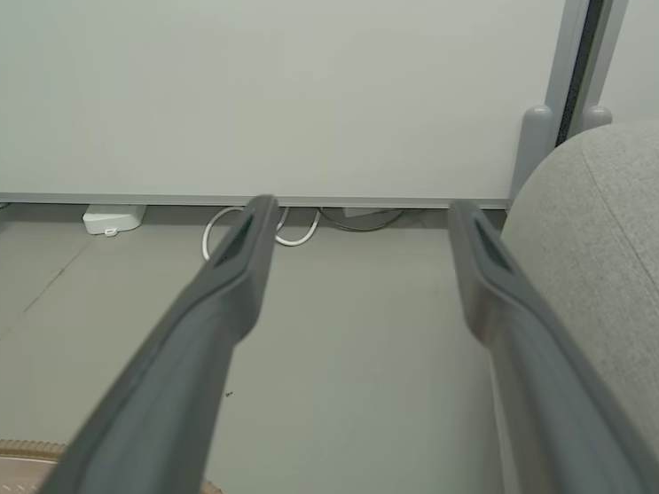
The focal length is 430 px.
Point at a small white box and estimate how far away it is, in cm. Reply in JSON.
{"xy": [113, 218], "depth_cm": 76.9}
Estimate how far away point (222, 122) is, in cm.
64.8
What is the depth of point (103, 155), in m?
0.696
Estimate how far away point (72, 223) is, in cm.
80.3
